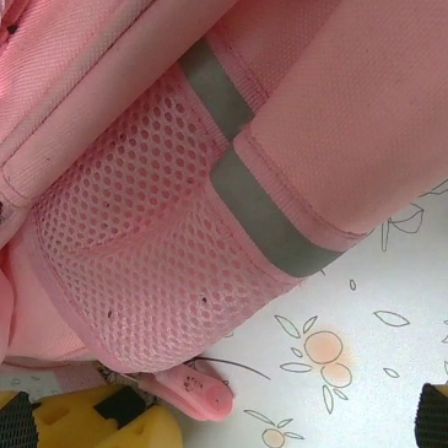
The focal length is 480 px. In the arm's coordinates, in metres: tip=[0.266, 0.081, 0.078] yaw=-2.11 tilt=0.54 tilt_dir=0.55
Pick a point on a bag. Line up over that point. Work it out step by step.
Bag: at (155, 127)
Going straight down, the gripper lands at: (323, 302)
Offset right in the picture ~ -0.034 m
Offset up in the picture ~ 0.054 m
Picture right, in the arm's axes = (cos(yaw), sin(yaw)) = (cos(-2.11), sin(-2.11)) = (-0.513, -0.858)
Picture up, in the arm's axes = (-sin(yaw), cos(yaw)) = (0.858, -0.513)
Move = offset right * picture right + offset up * picture up = -0.034 * (-0.513, -0.858) + 0.054 * (0.858, -0.513) = (0.064, 0.001) m
New position = tip + move = (0.266, 0.081) + (0.064, 0.001) = (0.330, 0.082) m
Distance to move = sqrt(0.064**2 + 0.001**2) = 0.064 m
Lined up before the move (within 0.02 m)? 0.064 >= 0.02, so no
